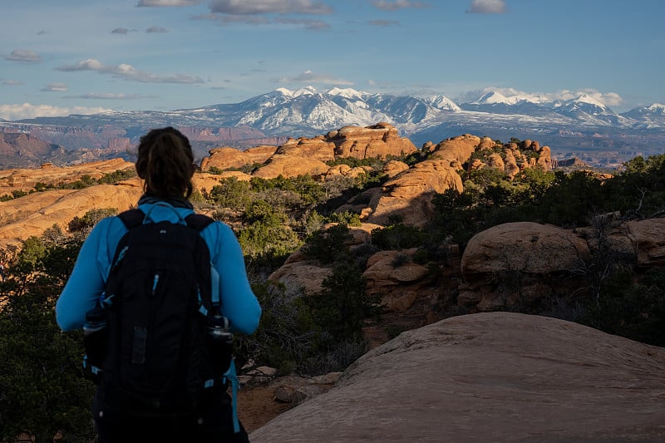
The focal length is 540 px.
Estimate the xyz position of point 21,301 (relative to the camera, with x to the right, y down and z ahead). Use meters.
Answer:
(-6.80, 1.74, 11.88)

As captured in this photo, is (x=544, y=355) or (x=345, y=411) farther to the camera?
(x=544, y=355)

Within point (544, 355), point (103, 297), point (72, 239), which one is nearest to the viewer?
point (103, 297)

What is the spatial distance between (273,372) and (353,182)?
42.3 metres

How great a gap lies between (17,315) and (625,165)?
3784 cm

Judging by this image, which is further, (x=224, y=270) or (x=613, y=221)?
(x=613, y=221)

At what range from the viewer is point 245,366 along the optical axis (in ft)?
41.4

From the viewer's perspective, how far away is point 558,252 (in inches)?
666

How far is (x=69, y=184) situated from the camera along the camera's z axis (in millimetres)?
52469

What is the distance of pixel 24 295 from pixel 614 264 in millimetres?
15332

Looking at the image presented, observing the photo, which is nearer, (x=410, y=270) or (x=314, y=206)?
(x=410, y=270)

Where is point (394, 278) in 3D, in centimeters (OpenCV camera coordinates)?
(250, 228, 2192)

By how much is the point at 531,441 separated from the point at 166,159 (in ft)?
9.52

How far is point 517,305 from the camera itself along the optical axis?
16.6 m

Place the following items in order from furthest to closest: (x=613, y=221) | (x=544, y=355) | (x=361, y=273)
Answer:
1. (x=361, y=273)
2. (x=613, y=221)
3. (x=544, y=355)

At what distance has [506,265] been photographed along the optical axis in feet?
57.2

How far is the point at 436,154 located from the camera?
223 ft

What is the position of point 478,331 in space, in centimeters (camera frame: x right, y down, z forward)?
(199, 149, 741)

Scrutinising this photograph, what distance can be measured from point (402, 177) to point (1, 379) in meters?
38.9

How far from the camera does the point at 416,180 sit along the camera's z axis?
43.6 metres

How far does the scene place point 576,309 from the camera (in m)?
14.3

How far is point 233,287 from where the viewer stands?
2.44 metres

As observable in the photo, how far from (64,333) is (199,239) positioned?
7.29 m
